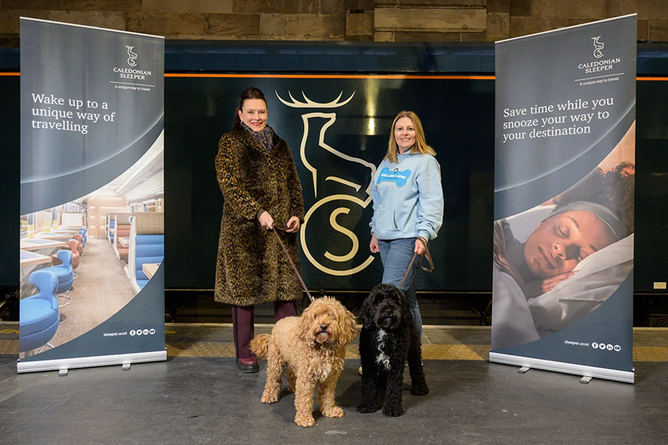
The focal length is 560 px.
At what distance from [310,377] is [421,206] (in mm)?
1271

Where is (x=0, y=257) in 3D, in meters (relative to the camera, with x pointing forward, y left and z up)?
(5.00, 2.97, -0.31)

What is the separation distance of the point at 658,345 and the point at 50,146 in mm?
4782

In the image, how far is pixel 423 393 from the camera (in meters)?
3.27

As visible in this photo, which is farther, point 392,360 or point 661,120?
point 661,120

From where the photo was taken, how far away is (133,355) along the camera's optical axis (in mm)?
3855

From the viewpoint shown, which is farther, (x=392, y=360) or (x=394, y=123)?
(x=394, y=123)

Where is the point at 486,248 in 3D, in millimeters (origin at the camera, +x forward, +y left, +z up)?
(4949, -1345, -234)

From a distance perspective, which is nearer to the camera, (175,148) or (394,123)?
(394,123)

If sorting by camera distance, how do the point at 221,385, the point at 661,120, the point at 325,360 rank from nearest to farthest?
the point at 325,360
the point at 221,385
the point at 661,120

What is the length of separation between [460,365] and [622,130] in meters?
1.88

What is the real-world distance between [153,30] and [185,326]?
5239mm

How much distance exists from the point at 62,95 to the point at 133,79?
0.47 metres

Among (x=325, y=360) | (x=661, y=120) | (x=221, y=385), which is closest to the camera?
(x=325, y=360)

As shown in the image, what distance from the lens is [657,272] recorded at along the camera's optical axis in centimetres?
491

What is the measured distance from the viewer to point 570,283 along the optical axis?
12.2 ft

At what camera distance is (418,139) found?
3510mm

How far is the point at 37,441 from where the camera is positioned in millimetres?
2533

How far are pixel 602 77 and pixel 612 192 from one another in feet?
2.43

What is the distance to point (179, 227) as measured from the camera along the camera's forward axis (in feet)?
16.4

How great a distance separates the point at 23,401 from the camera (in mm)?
3090

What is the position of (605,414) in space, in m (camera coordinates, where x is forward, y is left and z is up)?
(2.96, -1.43, -1.02)

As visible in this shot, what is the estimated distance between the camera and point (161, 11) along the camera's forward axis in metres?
8.40
